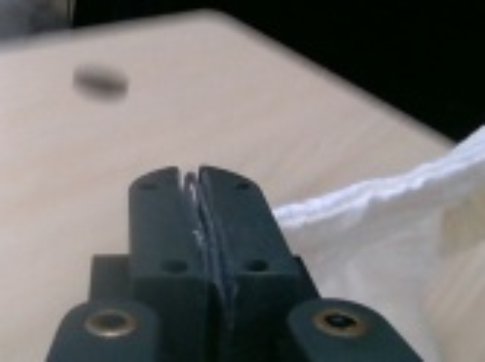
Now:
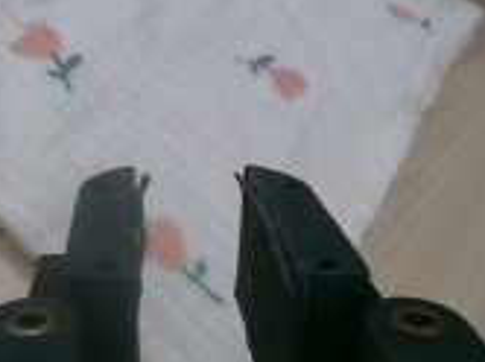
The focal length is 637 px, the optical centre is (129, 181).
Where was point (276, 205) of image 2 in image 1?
on the gripper
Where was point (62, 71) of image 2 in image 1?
out of view
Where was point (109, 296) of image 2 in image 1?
on the gripper
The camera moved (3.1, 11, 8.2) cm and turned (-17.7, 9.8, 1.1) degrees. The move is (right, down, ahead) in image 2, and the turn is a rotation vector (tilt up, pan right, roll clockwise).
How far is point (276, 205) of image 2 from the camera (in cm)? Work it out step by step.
In image 1: it moves with the camera, so can't triangulate
Estimated depth ≈ 9.2 cm
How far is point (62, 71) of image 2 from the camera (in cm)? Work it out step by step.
In image 1: out of view, so can't triangulate
Estimated depth ≈ 20.6 cm
